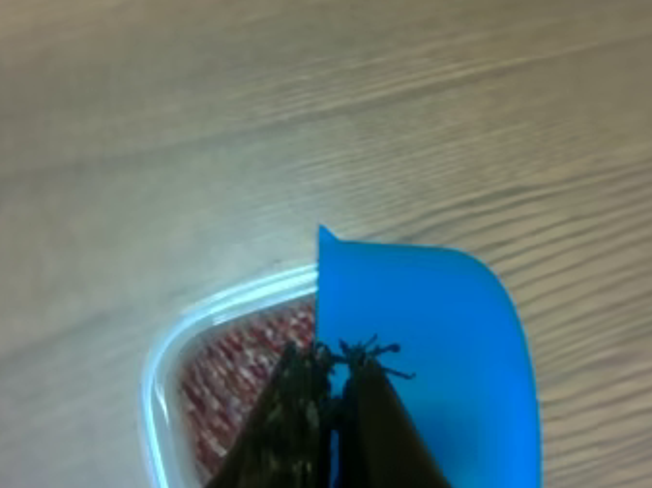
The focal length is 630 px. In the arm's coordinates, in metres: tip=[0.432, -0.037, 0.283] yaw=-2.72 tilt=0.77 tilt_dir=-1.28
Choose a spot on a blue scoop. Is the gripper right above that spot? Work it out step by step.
Blue scoop: pixel (416, 295)
Going straight down, the gripper lands at: (286, 374)
Offset right in the image ~ 0.023 m
Offset up in the image ~ 0.019 m
Image right, in the arm's axes = (cos(yaw), sin(yaw)) = (cos(-2.72), sin(-2.72)) = (-0.912, -0.409)
Image up, in the arm's axes = (-sin(yaw), cos(yaw)) = (0.409, -0.912)
Move = offset right * image right + offset up * image up = 0.023 * (-0.912, -0.409) + 0.019 * (0.409, -0.912) = (-0.013, -0.027) m
Target = tip + move = (0.432, -0.037) + (-0.013, -0.027) = (0.419, -0.064) m
Distance to move = sqrt((-0.013)**2 + (-0.027)**2) = 0.030 m
Lined up (within 0.02 m)? 0.030 >= 0.02, so no
